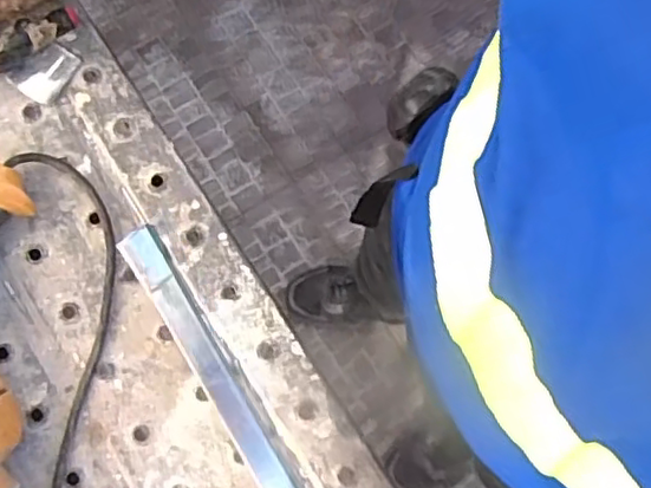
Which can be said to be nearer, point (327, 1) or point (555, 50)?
point (555, 50)

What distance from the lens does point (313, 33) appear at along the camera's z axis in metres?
1.53

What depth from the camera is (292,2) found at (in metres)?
1.56

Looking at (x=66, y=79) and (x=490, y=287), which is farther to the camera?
(x=66, y=79)

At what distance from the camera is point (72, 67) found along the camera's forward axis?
1.802 ft

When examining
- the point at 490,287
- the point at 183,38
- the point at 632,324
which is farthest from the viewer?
the point at 183,38

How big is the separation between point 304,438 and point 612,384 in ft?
0.91

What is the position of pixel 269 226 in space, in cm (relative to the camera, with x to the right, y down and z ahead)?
(-11.3, -3.6, 147.4)

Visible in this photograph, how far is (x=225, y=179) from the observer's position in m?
1.46

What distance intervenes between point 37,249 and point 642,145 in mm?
419

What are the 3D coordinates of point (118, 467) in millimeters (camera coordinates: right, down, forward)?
(-140, 151, 488)

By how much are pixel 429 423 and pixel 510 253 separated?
3.588 feet

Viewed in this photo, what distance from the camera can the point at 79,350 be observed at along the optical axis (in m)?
0.50

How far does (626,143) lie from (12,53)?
1.524 feet

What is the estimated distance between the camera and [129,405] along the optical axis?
499mm

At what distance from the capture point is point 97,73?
1.810 feet

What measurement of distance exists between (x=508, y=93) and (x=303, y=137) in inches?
47.70

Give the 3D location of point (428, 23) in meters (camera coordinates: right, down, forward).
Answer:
(0.213, -0.464, 1.568)

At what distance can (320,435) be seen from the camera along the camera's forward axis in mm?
505

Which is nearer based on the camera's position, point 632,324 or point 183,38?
point 632,324

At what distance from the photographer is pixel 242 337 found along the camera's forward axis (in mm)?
517

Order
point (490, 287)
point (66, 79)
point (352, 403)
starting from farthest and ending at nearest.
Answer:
point (352, 403), point (66, 79), point (490, 287)

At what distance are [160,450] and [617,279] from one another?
344 mm
